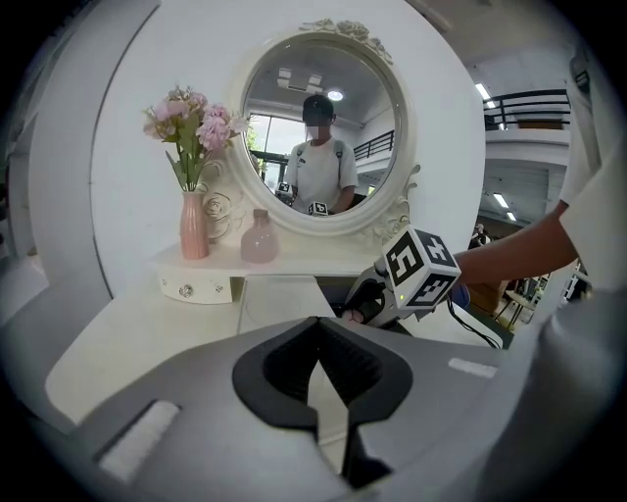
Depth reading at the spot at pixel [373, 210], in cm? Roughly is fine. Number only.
39

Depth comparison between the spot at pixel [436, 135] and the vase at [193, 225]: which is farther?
spot at pixel [436, 135]

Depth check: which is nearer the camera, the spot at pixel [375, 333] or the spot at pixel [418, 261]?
spot at pixel [375, 333]

